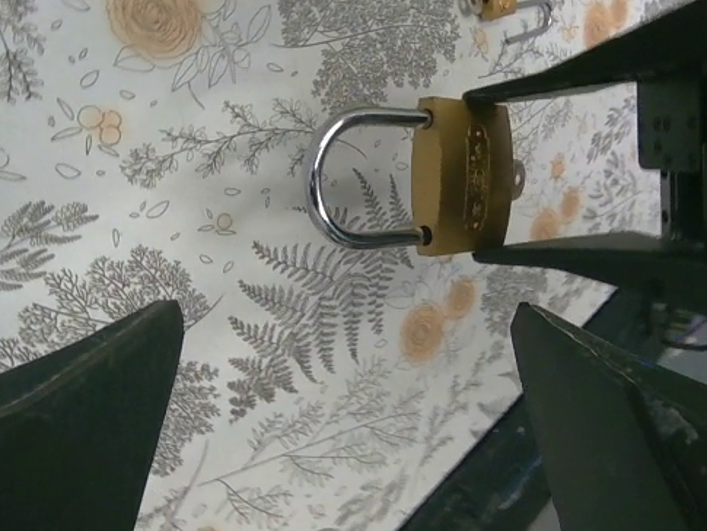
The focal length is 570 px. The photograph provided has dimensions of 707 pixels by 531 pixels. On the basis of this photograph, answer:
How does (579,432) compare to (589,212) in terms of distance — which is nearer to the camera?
(579,432)

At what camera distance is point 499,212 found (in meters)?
0.257

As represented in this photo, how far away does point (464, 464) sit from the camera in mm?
424

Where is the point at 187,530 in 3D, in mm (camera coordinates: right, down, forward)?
(-80, 127, 277)

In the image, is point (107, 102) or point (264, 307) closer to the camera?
point (107, 102)

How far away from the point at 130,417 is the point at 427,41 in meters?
0.282

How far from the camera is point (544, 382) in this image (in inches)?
5.07

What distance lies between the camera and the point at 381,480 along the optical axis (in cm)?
36.4

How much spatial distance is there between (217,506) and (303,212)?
153 mm

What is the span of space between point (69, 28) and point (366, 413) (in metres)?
0.251

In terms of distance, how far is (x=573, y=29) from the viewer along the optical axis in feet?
1.407

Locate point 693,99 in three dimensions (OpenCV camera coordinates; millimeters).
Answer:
(128, -62, 212)

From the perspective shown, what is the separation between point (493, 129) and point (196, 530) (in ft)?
0.775

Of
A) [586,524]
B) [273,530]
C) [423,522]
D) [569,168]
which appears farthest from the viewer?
[569,168]

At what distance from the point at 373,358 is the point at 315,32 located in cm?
18.4

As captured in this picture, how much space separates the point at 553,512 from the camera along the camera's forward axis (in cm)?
52.8

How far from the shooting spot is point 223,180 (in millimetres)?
260

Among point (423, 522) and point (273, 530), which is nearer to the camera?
point (273, 530)

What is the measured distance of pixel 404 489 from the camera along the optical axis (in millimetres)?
380

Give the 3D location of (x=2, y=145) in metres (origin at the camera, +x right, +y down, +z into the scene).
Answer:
(-0.126, -0.043, 0.201)

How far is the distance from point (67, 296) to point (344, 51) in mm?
178

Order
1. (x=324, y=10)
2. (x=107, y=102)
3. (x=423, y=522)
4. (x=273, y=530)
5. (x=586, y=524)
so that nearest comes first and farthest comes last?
(x=586, y=524)
(x=107, y=102)
(x=324, y=10)
(x=273, y=530)
(x=423, y=522)

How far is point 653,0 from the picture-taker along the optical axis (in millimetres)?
509
